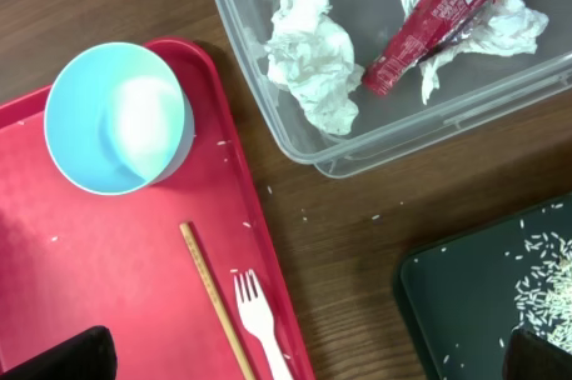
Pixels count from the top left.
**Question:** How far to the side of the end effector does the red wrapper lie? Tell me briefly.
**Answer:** Should be 9.2 centimetres to the right.

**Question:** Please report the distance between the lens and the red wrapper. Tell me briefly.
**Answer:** Close to 29.1 centimetres.

